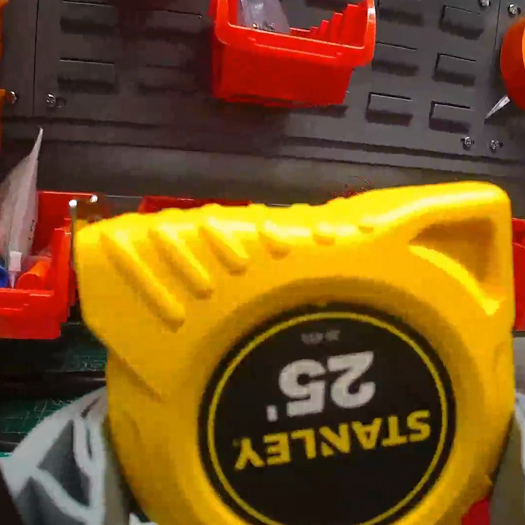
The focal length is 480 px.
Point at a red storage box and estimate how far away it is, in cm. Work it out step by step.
Pixel: (303, 66)
Endpoints: (212, 32), (367, 63)
Apparent span = sqrt((367 - 212)**2 + (63 - 32)**2) = 158 px
Real span ~ 10.1 cm
Distance = focal length * real span / apparent span = 480 * 10.1 / 158 = 30.7 cm
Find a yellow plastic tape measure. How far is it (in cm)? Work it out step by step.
Pixel: (312, 392)
Endpoints: (108, 412), (512, 375)
Apparent span = sqrt((512 - 108)**2 + (412 - 375)**2) = 406 px
Real span ~ 7.4 cm
Distance = focal length * real span / apparent span = 480 * 7.4 / 406 = 8.7 cm
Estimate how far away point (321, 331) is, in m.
0.079
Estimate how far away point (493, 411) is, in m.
0.086
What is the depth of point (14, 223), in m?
0.287
